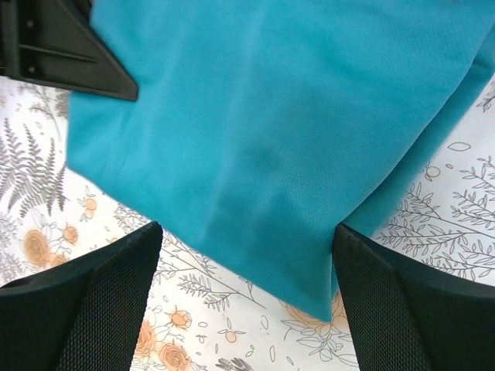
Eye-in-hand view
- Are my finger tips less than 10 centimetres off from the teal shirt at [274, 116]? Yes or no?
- Yes.
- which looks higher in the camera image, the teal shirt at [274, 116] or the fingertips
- The teal shirt at [274, 116].
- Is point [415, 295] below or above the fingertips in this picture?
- Below.
